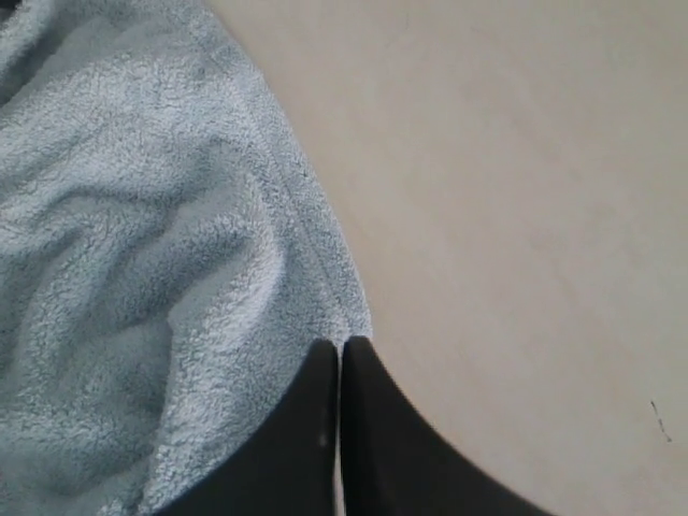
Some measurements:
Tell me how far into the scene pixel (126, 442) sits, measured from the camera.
The depth is 229 mm.
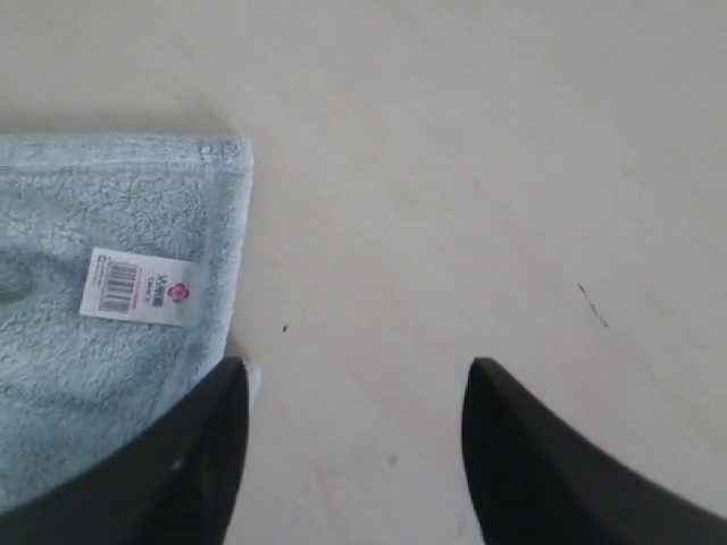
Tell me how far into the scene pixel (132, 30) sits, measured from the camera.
The depth is 303 mm.
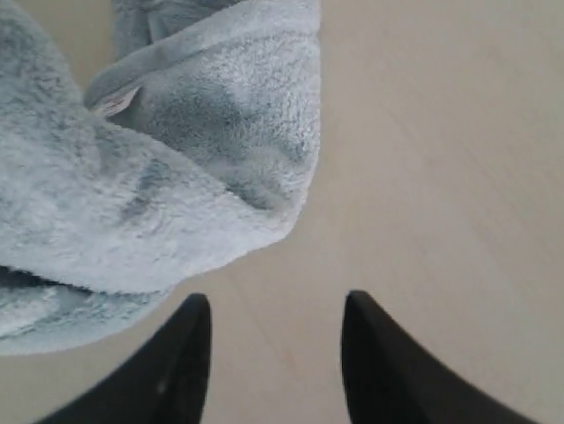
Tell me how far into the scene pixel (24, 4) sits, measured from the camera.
The depth is 331 mm.
